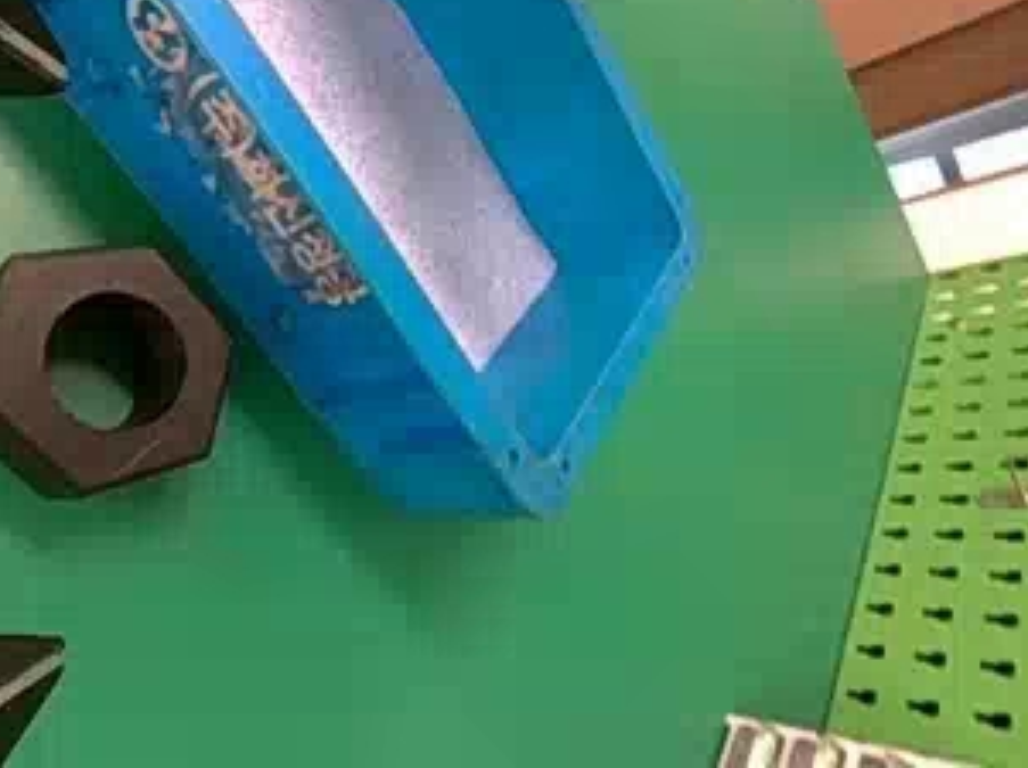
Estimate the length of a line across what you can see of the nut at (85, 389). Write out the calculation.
Actual size ~ 8.5 cm
Opposite edges: (85, 250), (85, 493)
Size in the image = 493 - 250 = 243 px
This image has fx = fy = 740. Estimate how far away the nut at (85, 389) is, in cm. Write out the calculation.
Distance = focal length * actual size / size in the image = 740 * 8.5 / 243 = 25.9 cm
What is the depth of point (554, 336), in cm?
42.9
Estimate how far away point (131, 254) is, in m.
0.271
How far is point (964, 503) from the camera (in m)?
0.798
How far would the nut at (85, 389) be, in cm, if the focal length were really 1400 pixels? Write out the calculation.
Distance = focal length * actual size / size in the image = 1400 * 8.5 / 243 = 49.0 cm
